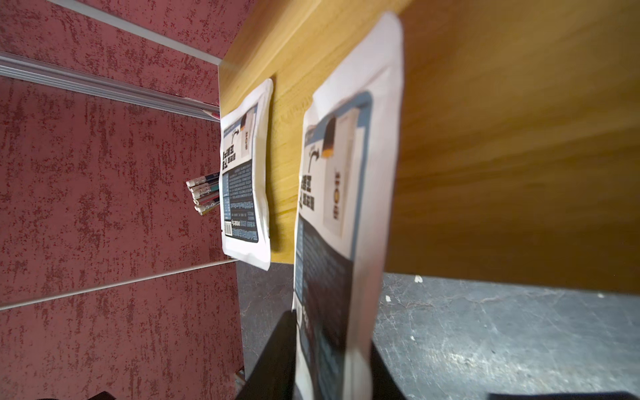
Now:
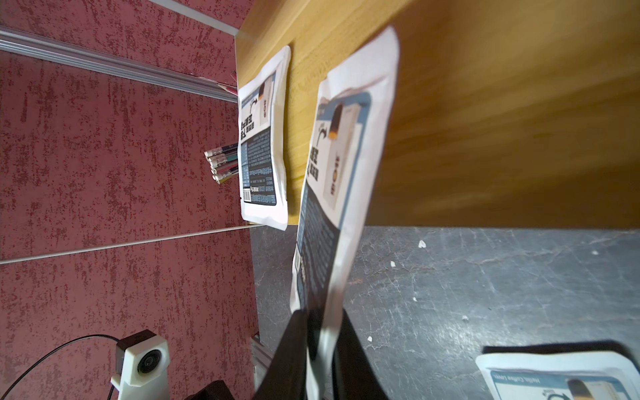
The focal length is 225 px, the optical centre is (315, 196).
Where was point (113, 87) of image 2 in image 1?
[91, 107]
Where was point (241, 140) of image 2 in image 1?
[222, 170]
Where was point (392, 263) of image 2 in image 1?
[387, 298]
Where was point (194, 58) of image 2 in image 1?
[180, 79]
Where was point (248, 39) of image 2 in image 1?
[231, 69]
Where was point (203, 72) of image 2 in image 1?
[189, 93]
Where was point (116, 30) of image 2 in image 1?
[97, 50]
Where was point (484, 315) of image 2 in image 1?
[488, 359]
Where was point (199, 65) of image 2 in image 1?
[185, 86]
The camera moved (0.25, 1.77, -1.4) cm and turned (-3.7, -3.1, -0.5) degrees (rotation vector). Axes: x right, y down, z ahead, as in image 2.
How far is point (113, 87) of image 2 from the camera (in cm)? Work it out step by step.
Match in image 1: (91, 107)
Lens distortion: small, but non-square pixels can throw off triangulation
Estimated depth ≈ 57.3 cm
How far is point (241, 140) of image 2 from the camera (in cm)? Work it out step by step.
Match in image 1: (222, 170)
Lens distortion: small
Without the rotation = (222, 170) rotated by (3.7, 3.1, 0.5) degrees = (235, 155)
Disparity in y = 155 - 140 = 15 px
Pixels from centre = 155 - 196 = -41 px
Depth = (focal length * move down - pixels from centre * move ahead) / disparity = (225 * 1.77 - (-41) * (-1.4)) / 15 = (398.25 - 57.4) / 15 = 340.85 / 15 = 22.7 cm
